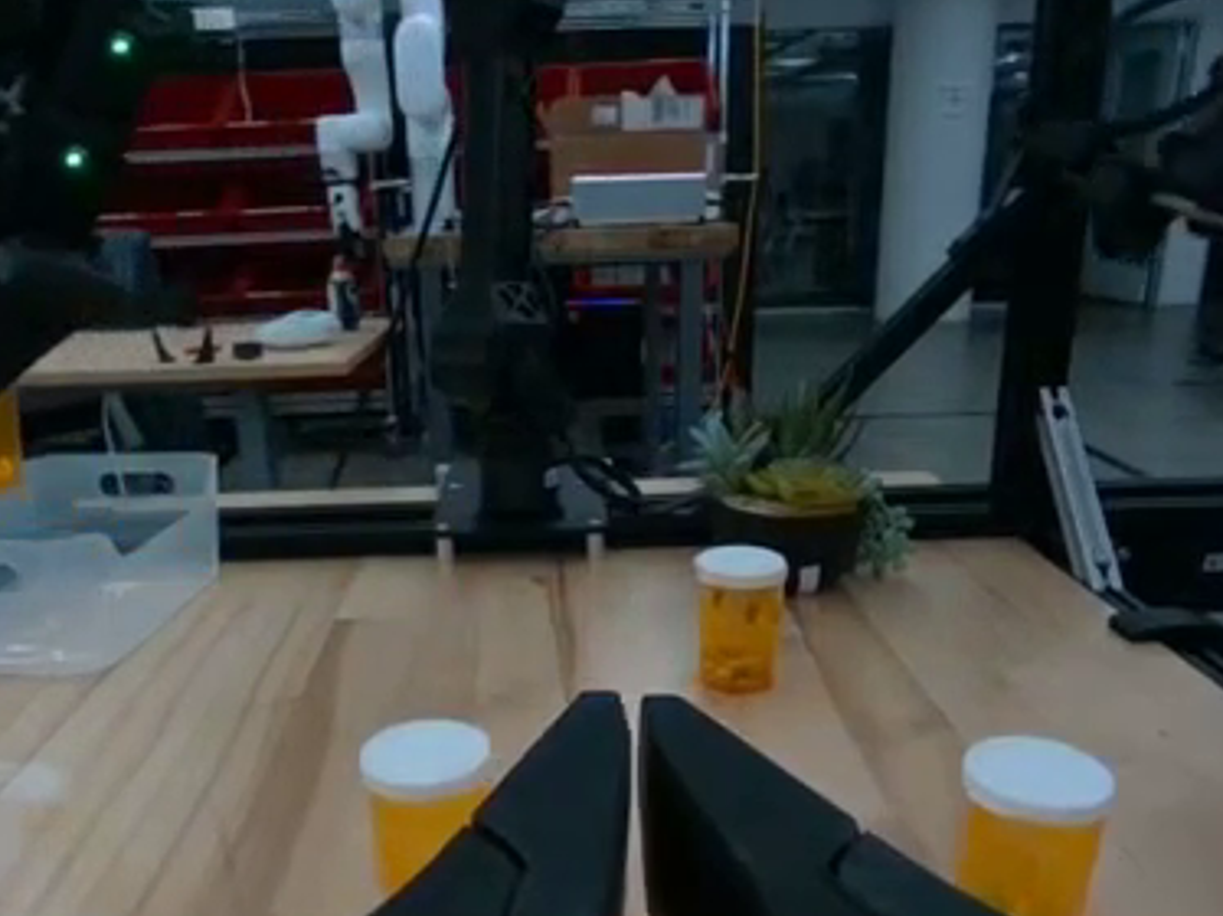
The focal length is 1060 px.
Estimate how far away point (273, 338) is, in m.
2.174
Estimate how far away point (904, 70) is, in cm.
443.0
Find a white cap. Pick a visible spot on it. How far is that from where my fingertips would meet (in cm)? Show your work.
Where the fingertips would meet: pixel (649, 752), depth ~ 11.0 cm
White cap: pixel (1041, 783), depth ~ 33.7 cm
Forward = object depth - fingertip depth = 33.7 - 11.0 = 22.7 cm
Right of the fingertips ~ 14.7 cm
Down from the fingertips ~ 5.0 cm
Distance = sqrt(forward**2 + right**2 + down**2) = sqrt(22.7**2 + 14.7**2 + 5.0**2) = 27.5 cm
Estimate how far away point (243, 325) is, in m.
2.325
